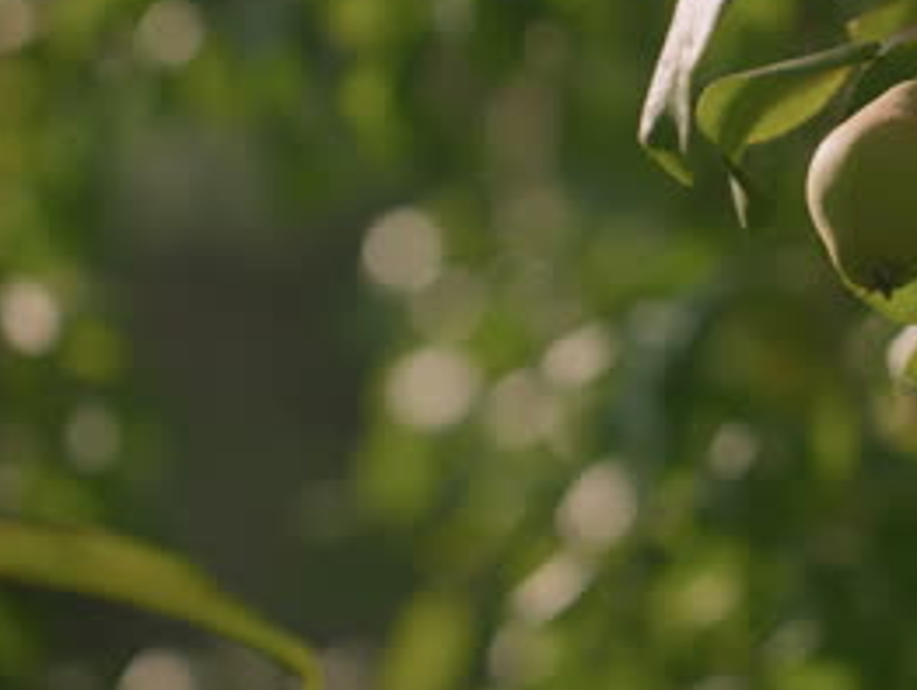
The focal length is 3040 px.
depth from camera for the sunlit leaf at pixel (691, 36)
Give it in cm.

67.5 centimeters

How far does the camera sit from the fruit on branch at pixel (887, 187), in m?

0.659 meters

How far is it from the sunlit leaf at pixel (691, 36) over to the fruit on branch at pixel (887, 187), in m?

0.057 meters

